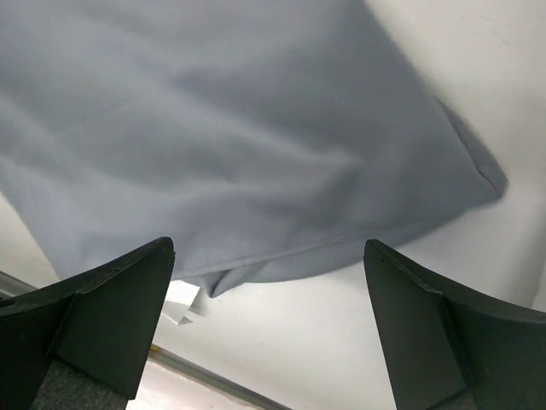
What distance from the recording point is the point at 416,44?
21.1 cm

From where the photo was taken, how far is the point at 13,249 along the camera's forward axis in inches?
13.66

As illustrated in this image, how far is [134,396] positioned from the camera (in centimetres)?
11.2

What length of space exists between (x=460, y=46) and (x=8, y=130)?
363 millimetres

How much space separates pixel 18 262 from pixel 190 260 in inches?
8.51

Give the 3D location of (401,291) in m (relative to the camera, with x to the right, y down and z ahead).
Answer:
(0.037, 0.028, 0.103)

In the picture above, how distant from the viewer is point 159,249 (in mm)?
133

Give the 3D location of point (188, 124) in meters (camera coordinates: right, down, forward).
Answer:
(-0.067, -0.057, 0.244)

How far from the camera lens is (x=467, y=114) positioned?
215mm

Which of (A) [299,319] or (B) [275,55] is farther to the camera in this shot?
(A) [299,319]

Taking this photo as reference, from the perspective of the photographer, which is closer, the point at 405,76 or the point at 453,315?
the point at 453,315

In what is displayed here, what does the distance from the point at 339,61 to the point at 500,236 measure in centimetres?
16.4

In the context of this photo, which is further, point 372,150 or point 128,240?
point 128,240

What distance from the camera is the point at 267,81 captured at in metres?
0.212

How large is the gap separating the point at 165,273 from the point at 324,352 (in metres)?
0.210

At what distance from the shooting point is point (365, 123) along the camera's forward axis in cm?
20.0

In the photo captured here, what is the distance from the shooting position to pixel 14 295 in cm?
36.3
